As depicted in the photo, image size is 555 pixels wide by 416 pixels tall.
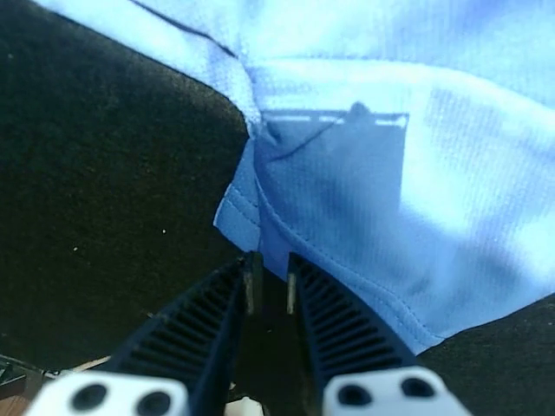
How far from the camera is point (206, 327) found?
0.10m

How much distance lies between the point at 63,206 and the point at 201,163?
0.200 ft

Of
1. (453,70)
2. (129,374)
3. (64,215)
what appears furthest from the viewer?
(64,215)

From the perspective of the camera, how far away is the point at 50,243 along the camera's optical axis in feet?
0.54

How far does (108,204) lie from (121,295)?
50 millimetres

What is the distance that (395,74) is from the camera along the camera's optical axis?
10.9cm

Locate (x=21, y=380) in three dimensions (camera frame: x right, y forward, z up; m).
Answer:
(-0.144, 0.224, -0.101)

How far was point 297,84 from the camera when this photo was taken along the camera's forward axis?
111 millimetres

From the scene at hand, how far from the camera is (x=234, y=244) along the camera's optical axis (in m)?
0.16

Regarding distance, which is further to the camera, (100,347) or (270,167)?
(100,347)

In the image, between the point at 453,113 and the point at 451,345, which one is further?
the point at 451,345

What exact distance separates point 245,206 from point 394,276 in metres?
0.06

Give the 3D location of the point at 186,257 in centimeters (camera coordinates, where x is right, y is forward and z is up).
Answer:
(-3.6, 16.3, -2.3)

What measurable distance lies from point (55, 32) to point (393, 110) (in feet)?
0.34

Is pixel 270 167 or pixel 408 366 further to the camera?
pixel 270 167

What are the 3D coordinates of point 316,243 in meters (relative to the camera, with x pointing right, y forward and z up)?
(0.015, 0.138, -0.014)

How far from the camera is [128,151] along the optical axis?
0.14 meters

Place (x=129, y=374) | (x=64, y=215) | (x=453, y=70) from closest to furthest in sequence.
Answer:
(x=129, y=374), (x=453, y=70), (x=64, y=215)

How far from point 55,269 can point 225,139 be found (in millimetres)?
103

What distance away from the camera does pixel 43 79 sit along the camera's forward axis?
0.422 feet

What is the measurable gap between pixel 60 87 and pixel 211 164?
0.05 m

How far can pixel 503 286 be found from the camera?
5.59 inches

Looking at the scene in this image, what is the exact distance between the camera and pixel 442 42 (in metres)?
0.11
